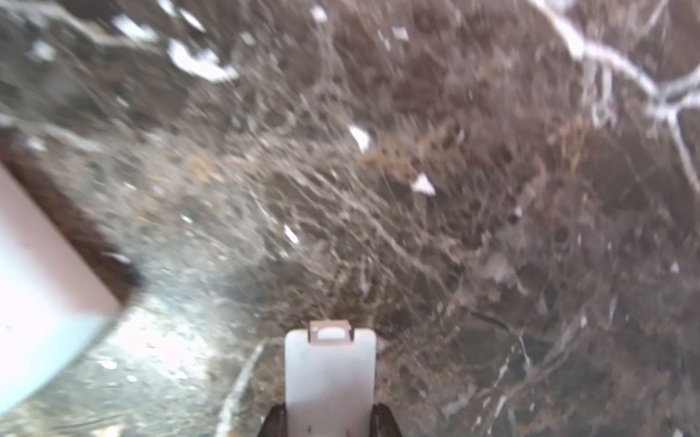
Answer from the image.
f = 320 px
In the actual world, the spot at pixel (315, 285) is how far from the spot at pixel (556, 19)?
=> Roughly 12.8 cm in a straight line.
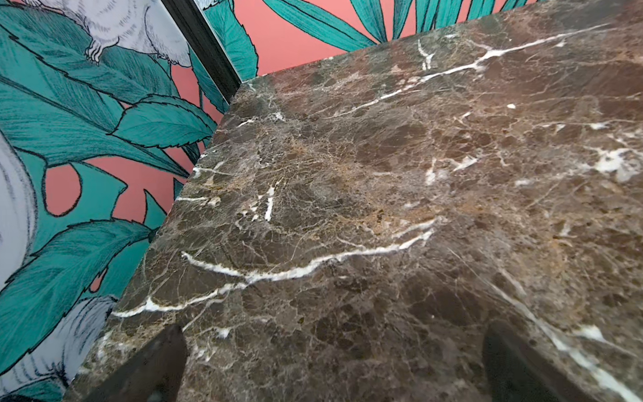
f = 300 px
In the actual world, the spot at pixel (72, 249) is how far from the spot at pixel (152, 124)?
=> Roughly 16.5 cm in a straight line.
